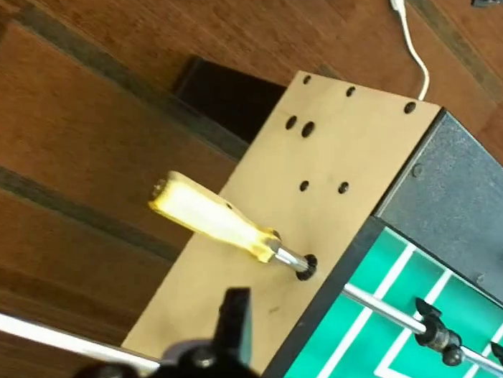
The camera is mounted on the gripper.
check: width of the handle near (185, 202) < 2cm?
No
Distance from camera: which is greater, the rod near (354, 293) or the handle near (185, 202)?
The rod
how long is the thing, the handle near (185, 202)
13cm
